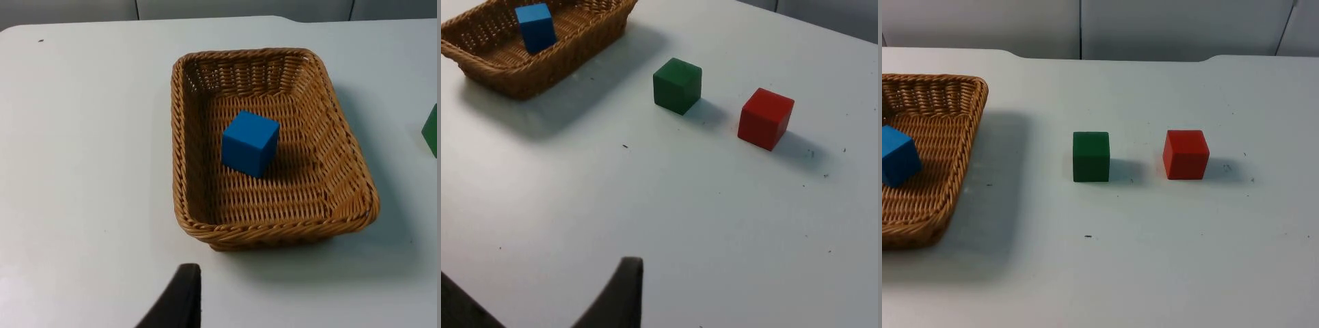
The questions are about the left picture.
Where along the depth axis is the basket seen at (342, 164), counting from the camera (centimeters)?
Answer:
46.5 centimeters.
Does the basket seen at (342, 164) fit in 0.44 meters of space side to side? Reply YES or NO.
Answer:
YES.
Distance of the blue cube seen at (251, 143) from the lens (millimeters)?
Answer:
466 millimeters.
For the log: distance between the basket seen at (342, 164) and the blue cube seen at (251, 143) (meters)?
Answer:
0.104 meters.
